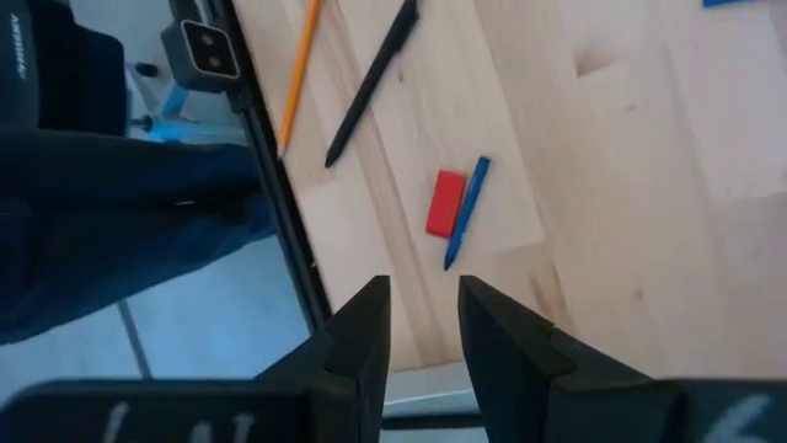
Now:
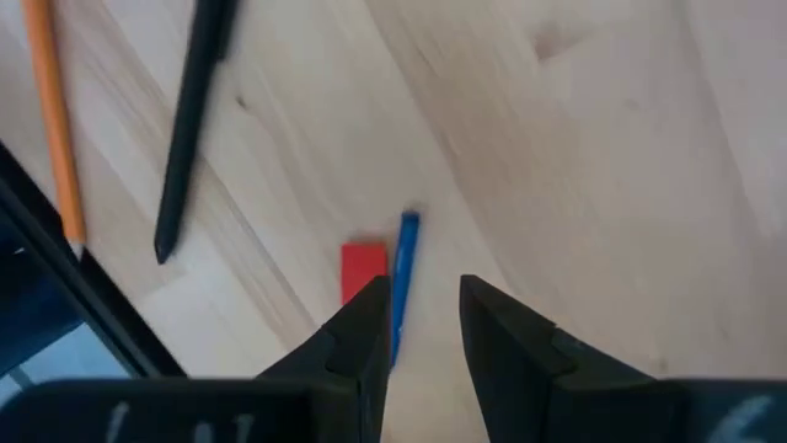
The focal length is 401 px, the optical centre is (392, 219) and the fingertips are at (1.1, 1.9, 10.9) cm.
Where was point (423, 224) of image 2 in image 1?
[491, 165]
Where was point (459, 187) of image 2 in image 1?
[518, 146]
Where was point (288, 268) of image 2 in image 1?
[401, 186]
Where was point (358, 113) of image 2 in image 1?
[467, 94]
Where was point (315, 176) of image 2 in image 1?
[433, 127]
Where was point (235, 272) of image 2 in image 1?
[368, 184]
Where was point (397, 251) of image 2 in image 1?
[472, 179]
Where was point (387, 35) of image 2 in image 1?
[493, 51]
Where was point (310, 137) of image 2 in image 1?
[435, 104]
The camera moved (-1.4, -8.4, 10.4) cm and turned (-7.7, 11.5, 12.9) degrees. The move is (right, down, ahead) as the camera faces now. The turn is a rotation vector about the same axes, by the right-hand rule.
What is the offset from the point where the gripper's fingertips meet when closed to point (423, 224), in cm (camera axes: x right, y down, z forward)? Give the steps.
Match in image 1: (491, 165)
Lens distortion: small
Corrected for the turn = (491, 165) rotated by (7.7, -11.5, -12.9) degrees = (390, 99)
Shift in y = 99 - 224 = -125 px
Pixels from centre = 99 - 219 = -120 px
Depth = (focal length × move down - pixels from centre × move ahead) / shift = (401 × (-8.4) - (-120) × 10.4) / (-125) = (-3368.4 - (-1248)) / (-125) = -2120.4 / (-125) = 17.0 cm
Right of the camera = (x - centre x) × depth / focal length = (423 - 392) × 17.0 / 401 = 1.3 cm
Down from the camera = (y - centre y) × depth / focal length = (224 - 219) × 17.0 / 401 = 0.2 cm
From the fingertips = (right, down, depth) - fingertips = (1.3, 0.2, 17.0) - (1.1, 1.9, 10.9) = (0.2, -1.7, 6.1) cm
Is that point where the fingertips would close? no
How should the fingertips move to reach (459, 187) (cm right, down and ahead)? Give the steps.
Match in image 1: (518, 146)
Lens distortion: small
Corrected for the turn = (518, 146) rotated by (7.7, -11.5, -12.9) degrees = (412, 75)
Shift in y = 75 - 187 = -112 px
Pixels from centre = 75 - 219 = -144 px
Depth = (focal length × move down - pixels from centre × move ahead) / shift = (401 × (-8.4) - (-144) × 10.4) / (-112) = (-3368.4 - (-1497.6)) / (-112) = -1870.8 / (-112) = 16.7 cm
Right of the camera = (x - centre x) × depth / focal length = (459 - 392) × 16.7 / 401 = 2.8 cm
Down from the camera = (y - centre y) × depth / focal length = (187 - 219) × 16.7 / 401 = -1.3 cm
From the fingertips = (right, down, depth) - fingertips = (2.8, -1.3, 16.7) - (1.1, 1.9, 10.9) = (1.7, -3.2, 5.8) cm
Is that point where the fingertips would close? no
